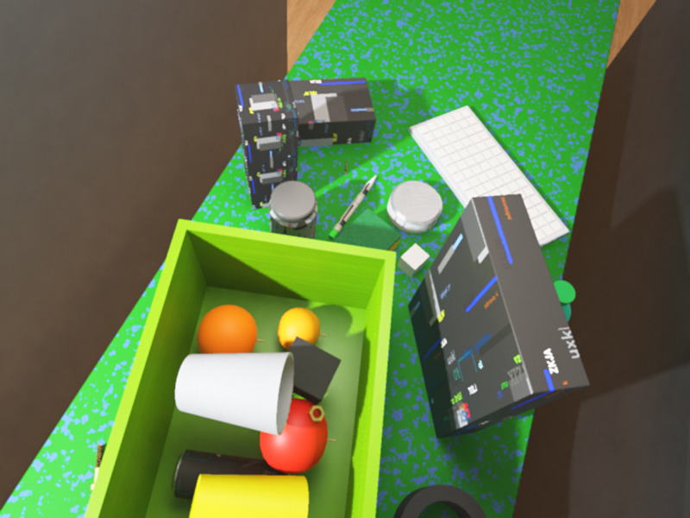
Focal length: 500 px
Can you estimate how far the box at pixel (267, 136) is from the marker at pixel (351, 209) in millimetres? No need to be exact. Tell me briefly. 205 millimeters
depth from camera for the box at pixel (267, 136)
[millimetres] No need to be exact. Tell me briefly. The depth is 650 millimeters.
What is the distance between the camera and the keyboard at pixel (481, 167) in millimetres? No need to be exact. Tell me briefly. Close to 862 millimeters.
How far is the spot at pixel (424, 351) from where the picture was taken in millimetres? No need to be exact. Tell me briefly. Roughly 684 millimeters.
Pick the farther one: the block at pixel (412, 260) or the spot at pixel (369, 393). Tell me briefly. It's the block at pixel (412, 260).
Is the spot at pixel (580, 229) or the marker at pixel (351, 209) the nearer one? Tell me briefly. The marker at pixel (351, 209).
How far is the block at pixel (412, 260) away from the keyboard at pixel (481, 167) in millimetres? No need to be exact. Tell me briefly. Around 238 millimeters.
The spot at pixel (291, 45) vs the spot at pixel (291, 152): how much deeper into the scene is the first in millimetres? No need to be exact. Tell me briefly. About 1421 millimeters further away.
